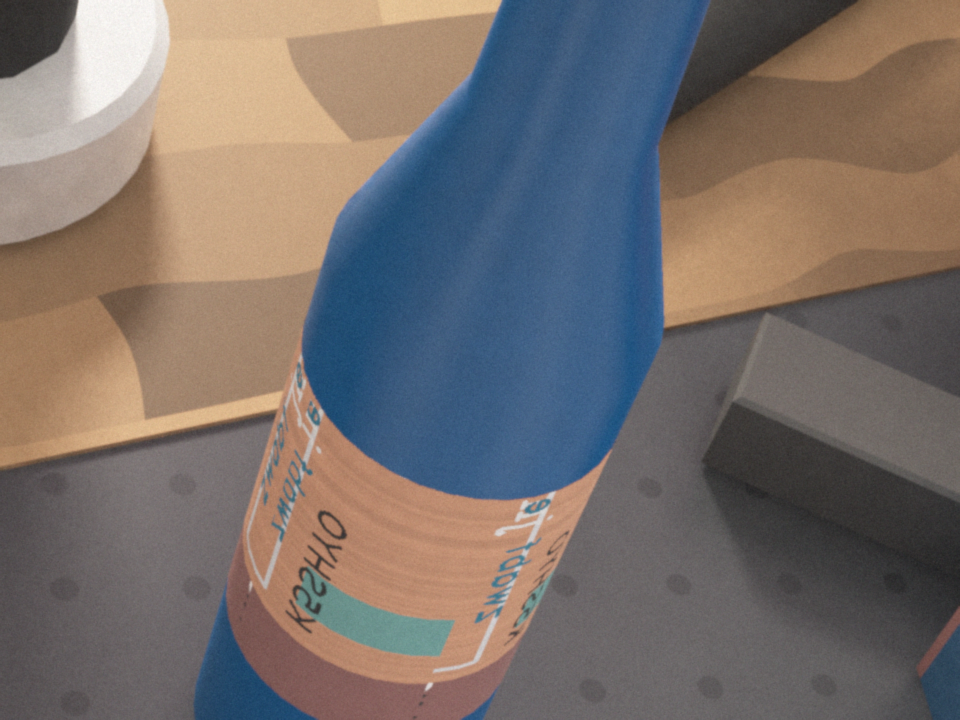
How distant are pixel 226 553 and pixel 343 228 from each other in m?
0.147

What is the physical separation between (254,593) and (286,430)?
4.2 centimetres

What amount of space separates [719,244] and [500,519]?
0.807ft

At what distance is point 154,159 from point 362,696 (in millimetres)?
204

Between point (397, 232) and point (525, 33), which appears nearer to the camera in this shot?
point (525, 33)

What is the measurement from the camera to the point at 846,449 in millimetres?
541

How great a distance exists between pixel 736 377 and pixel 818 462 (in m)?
0.035

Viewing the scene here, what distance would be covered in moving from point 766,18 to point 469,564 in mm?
304

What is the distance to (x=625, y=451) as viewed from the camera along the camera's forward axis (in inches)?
21.93

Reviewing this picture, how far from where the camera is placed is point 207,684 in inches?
18.15

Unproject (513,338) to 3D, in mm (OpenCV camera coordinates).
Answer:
(5, -3, 358)

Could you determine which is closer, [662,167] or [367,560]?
[367,560]

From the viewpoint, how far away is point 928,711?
0.527m

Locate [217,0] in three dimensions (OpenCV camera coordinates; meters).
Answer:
(-0.074, -0.102, 0.630)

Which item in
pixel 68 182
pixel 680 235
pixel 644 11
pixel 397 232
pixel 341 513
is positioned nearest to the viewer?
pixel 644 11

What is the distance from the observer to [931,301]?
62.6 centimetres

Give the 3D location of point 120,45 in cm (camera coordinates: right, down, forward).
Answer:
(-8.9, -7.8, 55.4)

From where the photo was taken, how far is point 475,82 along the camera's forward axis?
0.349 metres

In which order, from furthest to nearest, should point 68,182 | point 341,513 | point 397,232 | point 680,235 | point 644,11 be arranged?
point 680,235 > point 68,182 > point 341,513 > point 397,232 > point 644,11

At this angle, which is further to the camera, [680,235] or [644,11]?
[680,235]

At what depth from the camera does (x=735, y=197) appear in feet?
2.073

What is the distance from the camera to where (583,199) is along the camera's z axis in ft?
1.141

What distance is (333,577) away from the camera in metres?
0.404
